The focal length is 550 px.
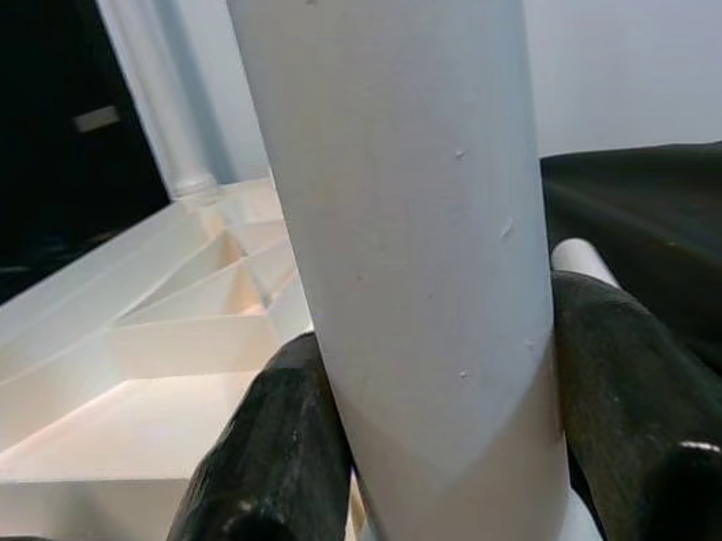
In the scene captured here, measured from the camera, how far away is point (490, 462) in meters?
0.073

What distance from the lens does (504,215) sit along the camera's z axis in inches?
2.51

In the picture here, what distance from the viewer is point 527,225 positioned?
0.217ft

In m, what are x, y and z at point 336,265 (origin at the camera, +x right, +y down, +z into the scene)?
(-0.003, -0.001, 0.067)

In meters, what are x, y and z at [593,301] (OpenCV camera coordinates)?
(0.032, 0.004, 0.074)

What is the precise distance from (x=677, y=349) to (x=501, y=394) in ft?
0.070

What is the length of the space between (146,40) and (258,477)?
63.5 cm

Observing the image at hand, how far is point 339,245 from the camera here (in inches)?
2.60

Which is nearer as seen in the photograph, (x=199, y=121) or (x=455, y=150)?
(x=455, y=150)

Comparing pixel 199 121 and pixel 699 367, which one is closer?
pixel 699 367

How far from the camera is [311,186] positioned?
0.066m

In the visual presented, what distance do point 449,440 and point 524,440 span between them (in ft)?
0.036

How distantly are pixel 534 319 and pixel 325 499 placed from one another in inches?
1.39

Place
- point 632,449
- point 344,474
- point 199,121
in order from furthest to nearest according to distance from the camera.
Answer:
point 199,121
point 344,474
point 632,449

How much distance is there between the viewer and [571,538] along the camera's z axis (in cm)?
8.3

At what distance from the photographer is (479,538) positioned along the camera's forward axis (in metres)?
0.077

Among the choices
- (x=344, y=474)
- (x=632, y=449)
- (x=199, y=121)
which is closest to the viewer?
(x=632, y=449)

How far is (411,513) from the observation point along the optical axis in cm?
7.8

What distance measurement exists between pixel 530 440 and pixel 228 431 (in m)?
0.040

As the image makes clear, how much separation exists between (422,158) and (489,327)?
0.022 m

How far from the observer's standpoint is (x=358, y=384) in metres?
0.072

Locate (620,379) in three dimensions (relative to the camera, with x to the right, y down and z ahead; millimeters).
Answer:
(30, 13, 63)

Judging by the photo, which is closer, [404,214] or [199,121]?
[404,214]
